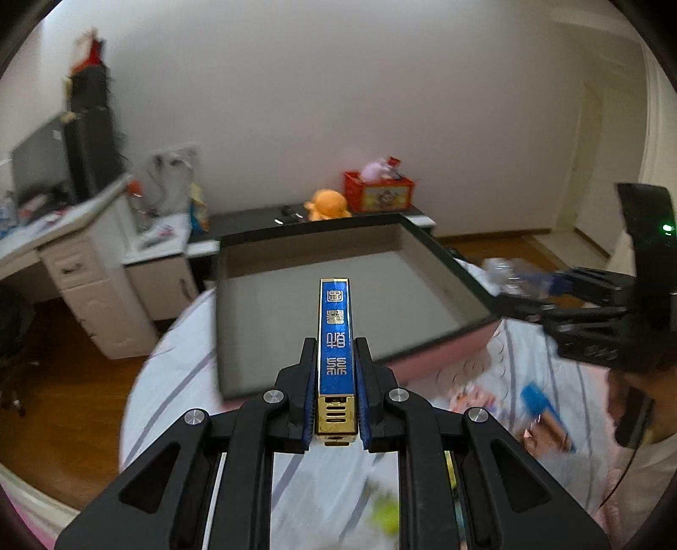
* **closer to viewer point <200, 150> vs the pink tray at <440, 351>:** The pink tray at <440, 351>
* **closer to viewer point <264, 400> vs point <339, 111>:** Point <264, 400>
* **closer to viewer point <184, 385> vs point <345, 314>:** Point <345, 314>
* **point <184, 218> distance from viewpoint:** 106.7 centimeters
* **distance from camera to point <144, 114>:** 77.9 centimeters
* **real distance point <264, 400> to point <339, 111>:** 133.3 centimeters
